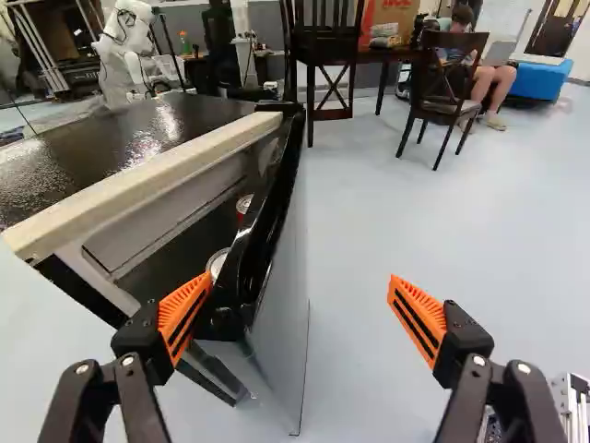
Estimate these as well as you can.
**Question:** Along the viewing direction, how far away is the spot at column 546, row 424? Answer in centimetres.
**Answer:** 7.6 cm

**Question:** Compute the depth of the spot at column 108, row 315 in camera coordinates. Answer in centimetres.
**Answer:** 27.3 cm

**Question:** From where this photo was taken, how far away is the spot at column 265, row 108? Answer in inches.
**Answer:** 18.0 in

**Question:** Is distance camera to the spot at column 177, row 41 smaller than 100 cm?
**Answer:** no

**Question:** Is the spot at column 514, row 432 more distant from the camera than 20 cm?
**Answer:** no

